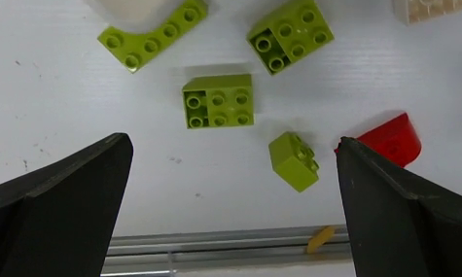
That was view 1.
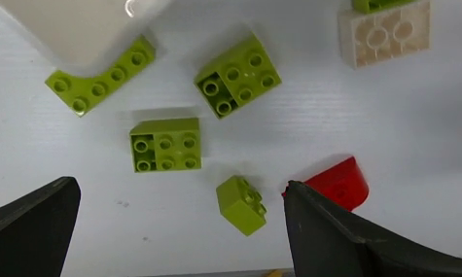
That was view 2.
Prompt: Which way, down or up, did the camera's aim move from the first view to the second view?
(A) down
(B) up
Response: (B) up

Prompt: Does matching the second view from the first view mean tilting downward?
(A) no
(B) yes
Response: (A) no

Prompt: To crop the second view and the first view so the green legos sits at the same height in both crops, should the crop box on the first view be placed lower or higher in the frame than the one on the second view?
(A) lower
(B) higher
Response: (B) higher

